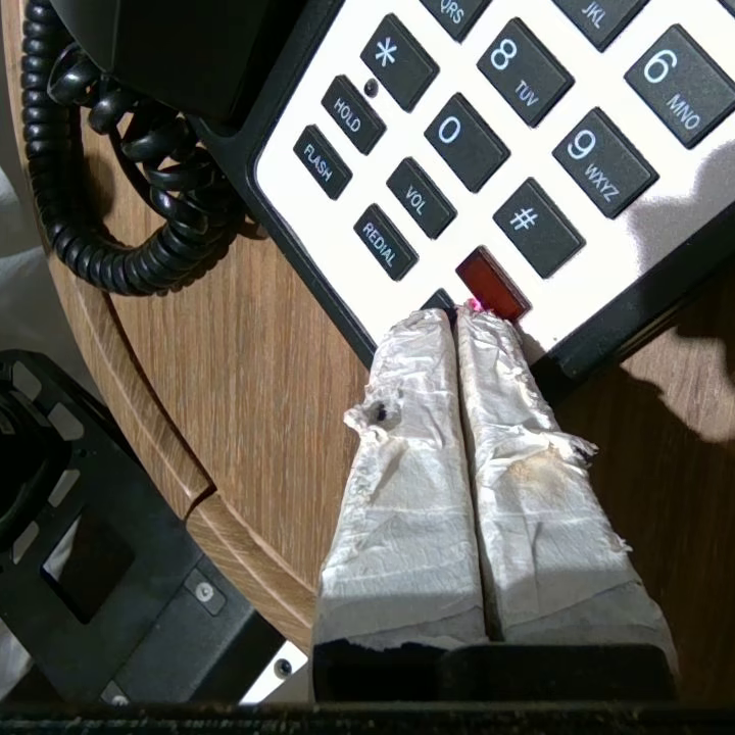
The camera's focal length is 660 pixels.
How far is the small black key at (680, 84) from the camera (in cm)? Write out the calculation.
True span ≈ 1.5 cm
Endpoints: (648, 50), (718, 123)
Span in the image = sqrt((718 - 648)^2 + (123 - 50)^2) = 101 px
Distance = focal length * true span / span in the image = 660 * 1.5 / 101 = 9.8 cm
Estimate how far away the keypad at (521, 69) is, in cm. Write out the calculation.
True span ≈ 1.5 cm
Endpoints: (494, 40), (553, 104)
Span in the image = sqrt((553 - 494)^2 + (104 - 40)^2) = 87 px
Distance = focal length * true span / span in the image = 660 * 1.5 / 87 = 11.4 cm
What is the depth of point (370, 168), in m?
0.131
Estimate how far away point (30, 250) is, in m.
0.480
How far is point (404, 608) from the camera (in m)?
0.071
